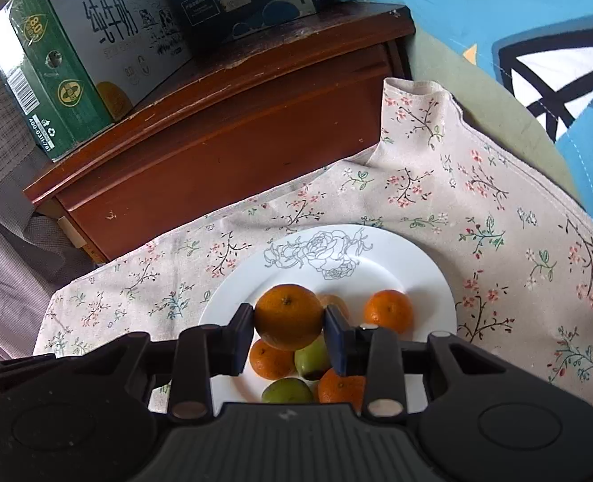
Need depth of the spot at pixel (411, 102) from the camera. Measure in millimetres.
262 mm.
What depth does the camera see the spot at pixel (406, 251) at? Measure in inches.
10.1 in.
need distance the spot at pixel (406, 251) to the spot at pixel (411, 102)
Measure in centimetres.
13.1 cm.
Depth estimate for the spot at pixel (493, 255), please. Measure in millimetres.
231 mm.
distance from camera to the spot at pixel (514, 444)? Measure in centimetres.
4.1 cm.
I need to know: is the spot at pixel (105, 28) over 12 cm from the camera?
Yes.
